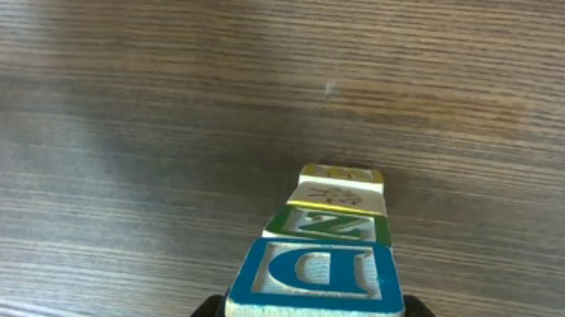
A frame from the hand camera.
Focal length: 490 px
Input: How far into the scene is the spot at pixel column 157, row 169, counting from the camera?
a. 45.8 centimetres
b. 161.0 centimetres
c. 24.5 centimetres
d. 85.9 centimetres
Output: c
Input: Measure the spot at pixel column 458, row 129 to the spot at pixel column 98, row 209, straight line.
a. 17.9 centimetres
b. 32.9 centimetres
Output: a
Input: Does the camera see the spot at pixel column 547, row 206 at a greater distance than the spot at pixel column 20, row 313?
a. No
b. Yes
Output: a
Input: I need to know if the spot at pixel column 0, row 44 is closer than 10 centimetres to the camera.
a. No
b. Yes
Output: a
